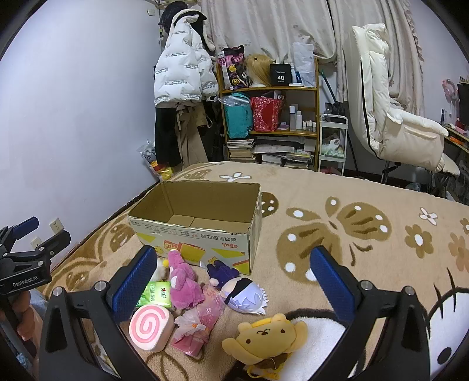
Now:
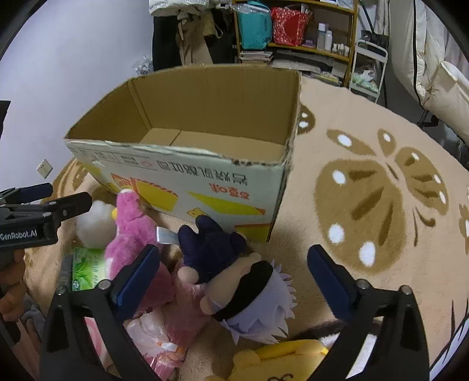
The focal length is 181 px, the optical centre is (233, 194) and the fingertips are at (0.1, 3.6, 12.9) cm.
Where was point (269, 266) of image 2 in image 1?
[250, 279]
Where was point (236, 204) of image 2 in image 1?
[232, 251]
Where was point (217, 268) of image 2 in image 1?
[226, 280]
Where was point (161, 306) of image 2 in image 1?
[197, 304]
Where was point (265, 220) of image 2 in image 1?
[246, 258]
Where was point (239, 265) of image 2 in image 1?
[236, 278]
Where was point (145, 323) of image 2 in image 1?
[186, 316]
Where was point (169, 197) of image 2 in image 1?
[200, 252]
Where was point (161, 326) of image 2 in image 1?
[196, 315]
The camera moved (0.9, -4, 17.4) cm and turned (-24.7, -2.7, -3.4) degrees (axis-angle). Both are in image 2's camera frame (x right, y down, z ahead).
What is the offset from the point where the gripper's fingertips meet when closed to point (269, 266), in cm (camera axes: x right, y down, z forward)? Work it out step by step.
Same point in image 1: (250, 279)
Lens distortion: too large to triangulate
Depth by eye ≈ 13.0 cm
Right of the camera ≈ 2.7 cm
Down from the camera ≈ 5.5 cm
From the fingertips = (right, down, depth) - fingertips = (2.7, 5.5, 13.0) - (0.1, 3.6, 12.9) = (2.6, 1.9, 0.1) cm
Would closing now pinch that exact spot? no
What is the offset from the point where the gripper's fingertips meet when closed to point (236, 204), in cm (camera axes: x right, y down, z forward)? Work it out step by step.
Same point in image 1: (232, 251)
Lens distortion: too large to triangulate
Depth by eye ≈ 11.6 cm
Right of the camera = (x - centre x) · depth / focal length = (236 - 233) · 11.6 / 181 = 0.2 cm
Down from the camera = (y - centre y) · depth / focal length = (204 - 194) · 11.6 / 181 = 0.6 cm
From the fingertips = (right, down, depth) - fingertips = (0.2, 0.6, 11.6) - (0.1, 3.6, 12.9) = (0.1, -3.0, -1.3) cm
Would closing now pinch that exact spot? no
